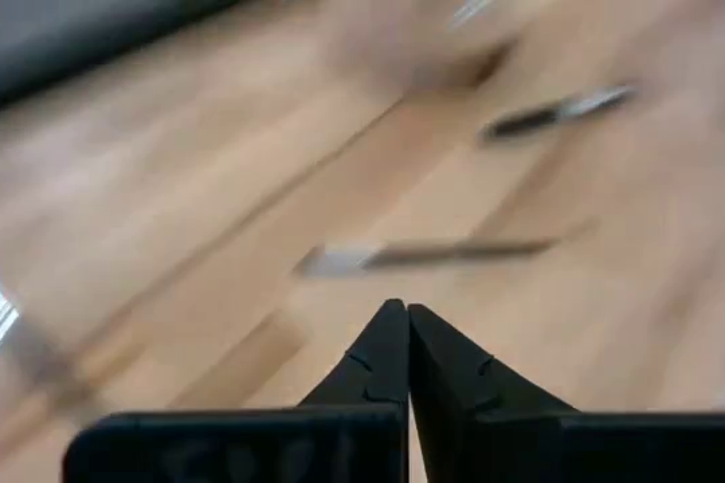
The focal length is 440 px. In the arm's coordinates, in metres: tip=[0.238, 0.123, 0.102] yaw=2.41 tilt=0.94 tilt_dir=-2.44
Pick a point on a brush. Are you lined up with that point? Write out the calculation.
Brush: at (435, 252)
Going straight down, the gripper lands at: (361, 399)
Error right in the picture ≈ 0.038 m
Error up in the picture ≈ 0.074 m
Picture right, in the arm's axes = (cos(yaw), sin(yaw)) = (cos(2.41), sin(2.41)) = (-0.744, 0.668)
Picture up, in the arm's axes = (-sin(yaw), cos(yaw)) = (-0.668, -0.744)
Move = error right * picture right + error up * picture up = 0.038 * (-0.744, 0.668) + 0.074 * (-0.668, -0.744) = (-0.078, -0.030) m
Target = tip + move = (0.238, 0.123) + (-0.078, -0.030) = (0.160, 0.093) m
Length of the move = sqrt((-0.078)^2 + (-0.030)^2) = 0.084 m
Lined up (within 0.02 m)? 0.084 >= 0.02, so no
